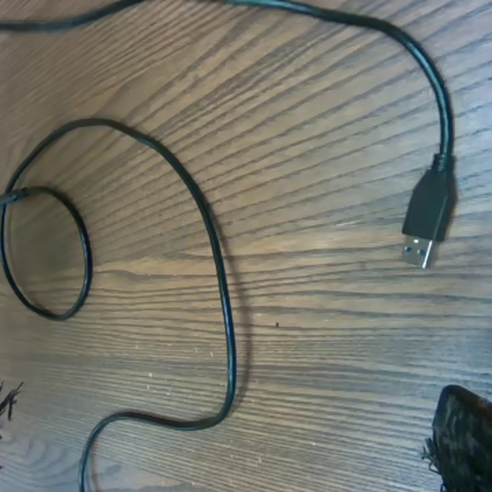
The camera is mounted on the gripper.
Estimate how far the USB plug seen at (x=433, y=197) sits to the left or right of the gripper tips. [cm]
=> 9.1 to the right
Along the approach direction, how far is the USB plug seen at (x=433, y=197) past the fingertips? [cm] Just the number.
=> 11.2
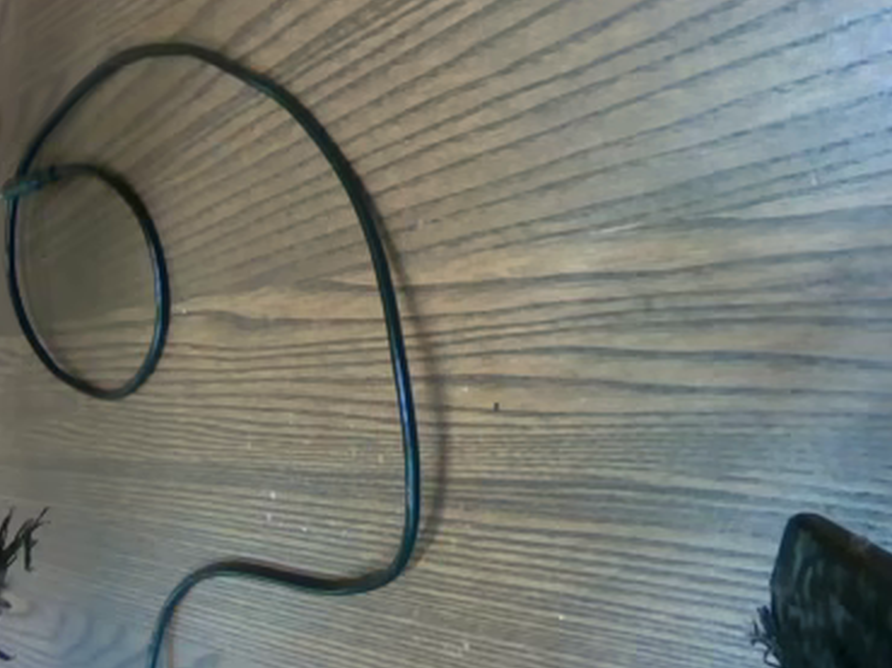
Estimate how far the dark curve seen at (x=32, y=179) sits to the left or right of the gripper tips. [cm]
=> 19.1 to the left
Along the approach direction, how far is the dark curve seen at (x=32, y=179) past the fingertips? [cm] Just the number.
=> 31.1
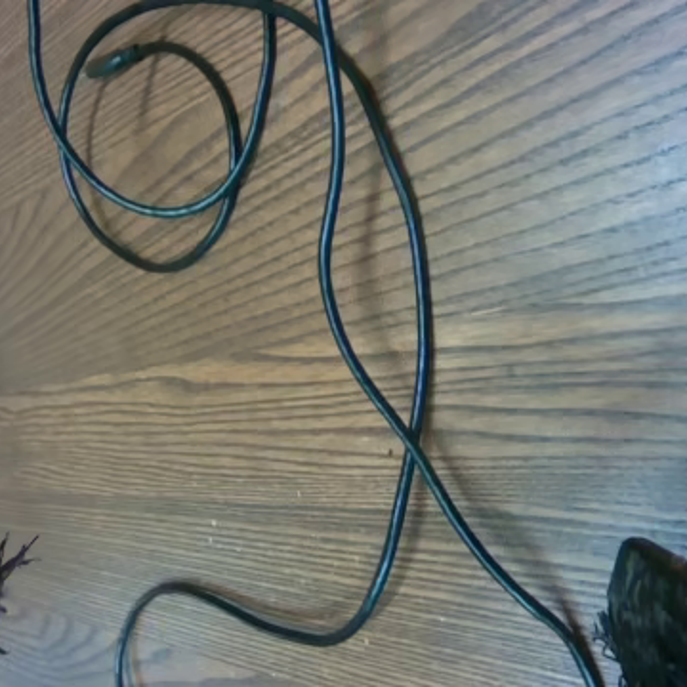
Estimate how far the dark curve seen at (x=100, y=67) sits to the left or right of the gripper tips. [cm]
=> 11.6 to the left
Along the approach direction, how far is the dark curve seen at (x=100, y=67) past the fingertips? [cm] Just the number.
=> 28.9
